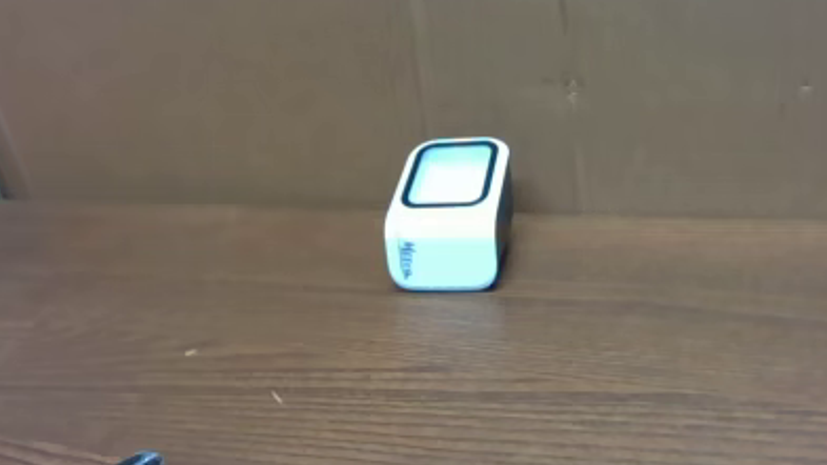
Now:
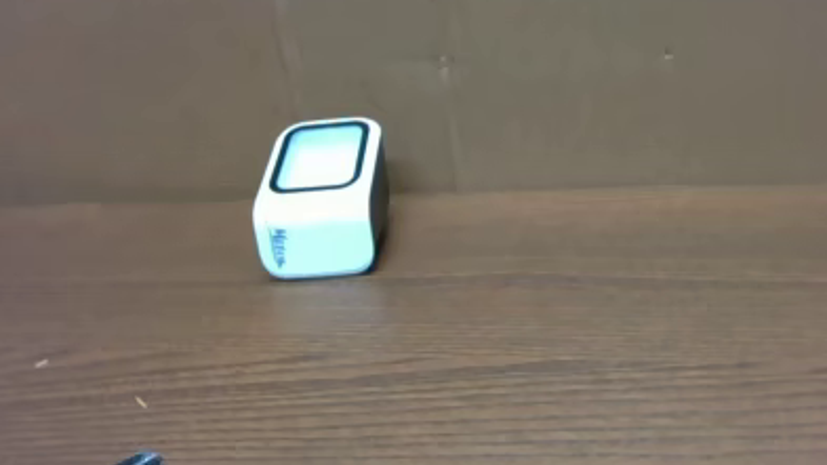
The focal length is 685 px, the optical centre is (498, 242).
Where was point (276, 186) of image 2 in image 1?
[407, 200]
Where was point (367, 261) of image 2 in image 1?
[490, 279]
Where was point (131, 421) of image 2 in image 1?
[268, 415]
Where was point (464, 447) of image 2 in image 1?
out of view
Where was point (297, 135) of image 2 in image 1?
[429, 152]
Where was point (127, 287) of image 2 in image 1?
[265, 287]
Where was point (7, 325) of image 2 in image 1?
[161, 314]
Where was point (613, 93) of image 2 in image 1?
[745, 123]
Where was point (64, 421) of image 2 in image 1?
[210, 409]
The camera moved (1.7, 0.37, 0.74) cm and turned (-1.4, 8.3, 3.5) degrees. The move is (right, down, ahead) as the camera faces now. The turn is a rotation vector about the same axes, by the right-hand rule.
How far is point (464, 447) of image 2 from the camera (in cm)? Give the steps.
Same point in image 1: out of view, so can't triangulate
Estimated depth ≈ 35.0 cm
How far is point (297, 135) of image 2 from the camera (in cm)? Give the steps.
Same point in image 1: (429, 152)
Lens distortion: small
Without the rotation = (429, 152) rotated by (1.4, -8.3, -3.5) degrees = (320, 140)
Parallax in x = 320 − 297 = 23 px
Pixels from centre = 320 − 498 = -178 px
Depth = (focal length × move right − pixels from centre × move ahead) / parallax = (685 × 1.7 − (-178) × 0.74) / 23 = (1164.5 − (-131.72)) / 23 = 1296.22 / 23 = 56.4 cm
